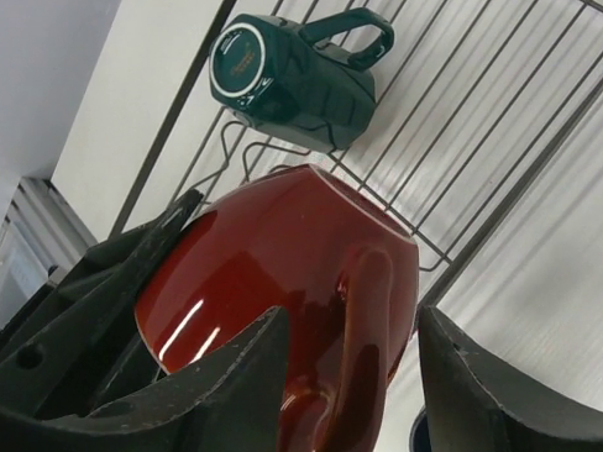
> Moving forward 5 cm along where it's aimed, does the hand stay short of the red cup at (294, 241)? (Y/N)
N
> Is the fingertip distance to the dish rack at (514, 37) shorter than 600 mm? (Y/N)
Y
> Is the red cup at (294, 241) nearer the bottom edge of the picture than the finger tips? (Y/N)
N.
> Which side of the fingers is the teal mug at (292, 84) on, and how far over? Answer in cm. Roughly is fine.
That's 4 cm to the left.
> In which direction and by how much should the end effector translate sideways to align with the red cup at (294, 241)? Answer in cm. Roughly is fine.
Approximately 2 cm to the left.
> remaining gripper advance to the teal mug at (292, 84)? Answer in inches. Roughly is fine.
8 in in the pointing direction.
